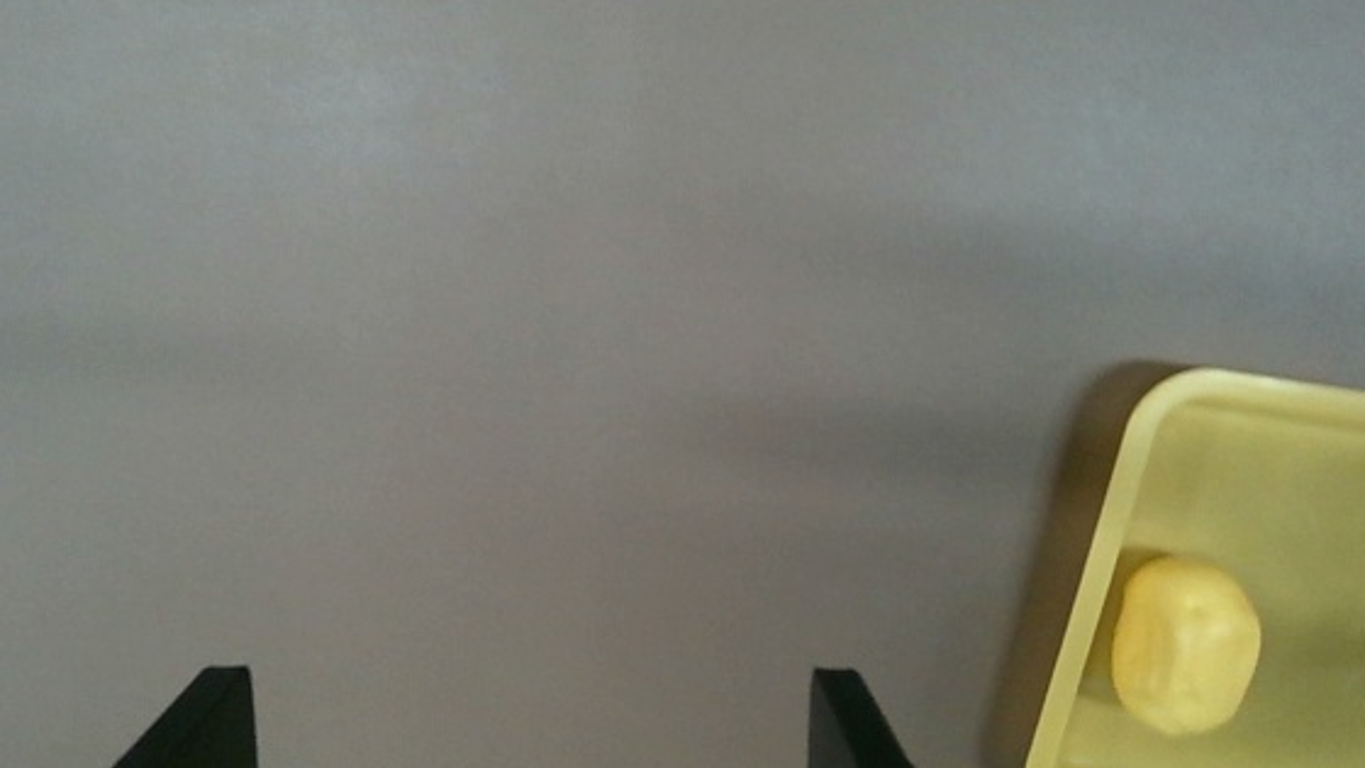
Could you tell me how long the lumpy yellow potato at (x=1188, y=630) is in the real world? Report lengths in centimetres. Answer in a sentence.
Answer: Taking its longest dimension, the lumpy yellow potato at (x=1188, y=630) measures about 8.9 cm.
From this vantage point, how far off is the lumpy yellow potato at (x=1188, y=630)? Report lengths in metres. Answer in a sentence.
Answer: Relative to the camera, the lumpy yellow potato at (x=1188, y=630) sits at a depth of 0.458 m.
